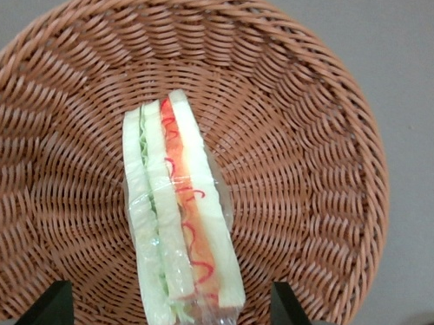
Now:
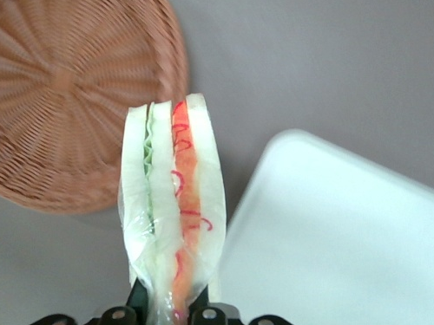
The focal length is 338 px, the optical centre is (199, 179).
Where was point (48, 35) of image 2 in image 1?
hidden
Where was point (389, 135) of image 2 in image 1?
out of view
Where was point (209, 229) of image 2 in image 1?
moved
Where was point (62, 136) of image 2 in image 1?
hidden
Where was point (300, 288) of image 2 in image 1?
out of view
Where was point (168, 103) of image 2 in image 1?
moved
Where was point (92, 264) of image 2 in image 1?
out of view
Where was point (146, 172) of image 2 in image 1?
moved
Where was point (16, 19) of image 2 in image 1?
[119, 101]
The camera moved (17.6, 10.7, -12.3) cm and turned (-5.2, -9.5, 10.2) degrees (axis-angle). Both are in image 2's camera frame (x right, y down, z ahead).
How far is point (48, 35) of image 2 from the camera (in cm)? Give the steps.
In image 1: hidden, so can't triangulate
Depth ~ 37.6 cm
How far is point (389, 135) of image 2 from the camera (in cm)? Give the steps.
In image 1: out of view, so can't triangulate
Depth ~ 37.2 cm
